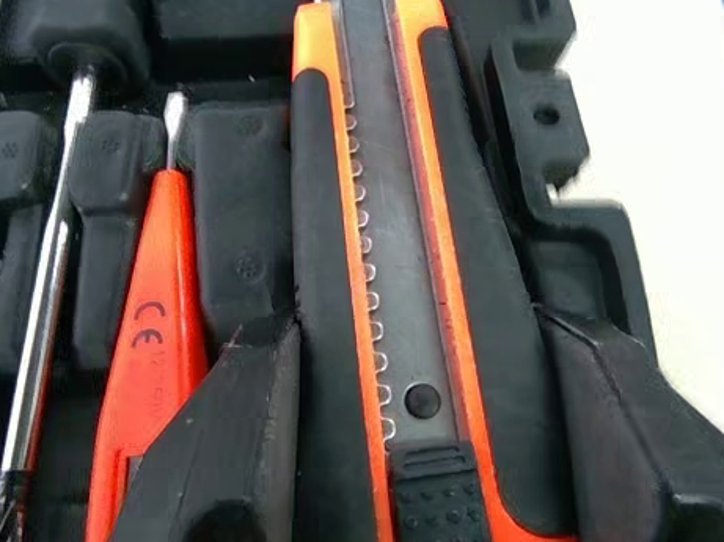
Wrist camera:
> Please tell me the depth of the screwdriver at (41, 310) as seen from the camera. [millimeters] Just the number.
103
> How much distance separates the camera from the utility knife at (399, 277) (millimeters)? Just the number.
94
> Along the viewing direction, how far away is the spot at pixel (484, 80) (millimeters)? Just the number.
119
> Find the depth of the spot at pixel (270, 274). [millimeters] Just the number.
105
